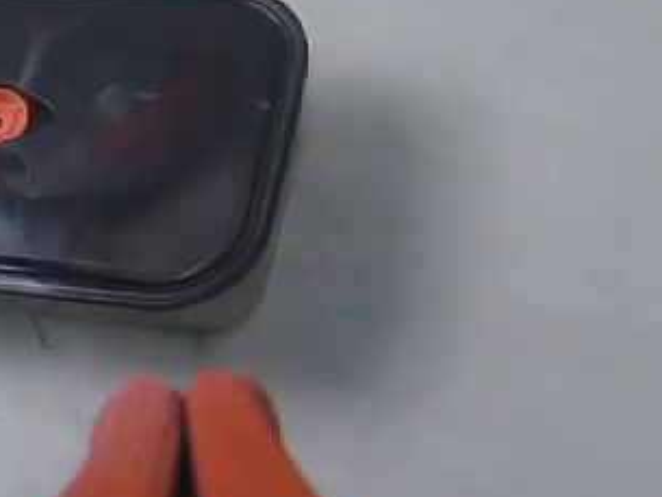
From the camera, how far is the lid at (x=135, y=66)? I need it in centimeters. 41.5 cm
Not the pixel distance, the real one: how far is the lid at (x=135, y=66) from the surface at (x=430, y=268)? I need it in centimeters. 14.3 cm
Determine the distance from the surface at (x=192, y=283) to the surface at (x=630, y=478). I need it in centimeters. 16.5 cm
Please tell me the depth of the surface at (x=656, y=9) as seen from the camera. I need it in centimeters. 48.2 cm
What's the camera depth reading for the surface at (x=430, y=268)? I need it in centimeters. 44.0 cm
Compute the depth of the surface at (x=113, y=124) in camera coordinates. I need it in centimeters. 40.1 cm
So how far away from us is the surface at (x=192, y=283) in this picture? I need it in centimeters. 37.0 cm
So how far away from us is the surface at (x=630, y=478) in this picture? I need it in centimeters. 39.3 cm
